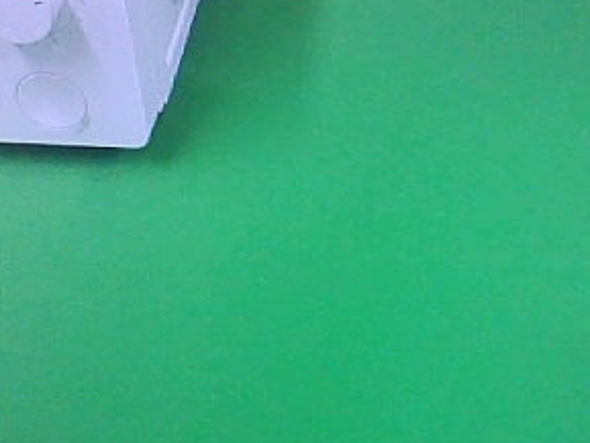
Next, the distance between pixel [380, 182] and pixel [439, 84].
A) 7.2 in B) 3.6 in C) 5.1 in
B) 3.6 in

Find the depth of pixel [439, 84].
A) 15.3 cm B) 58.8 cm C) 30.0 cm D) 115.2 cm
B) 58.8 cm

